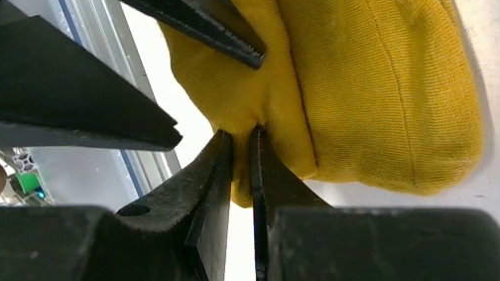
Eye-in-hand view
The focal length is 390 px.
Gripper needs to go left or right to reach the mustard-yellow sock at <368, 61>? Right
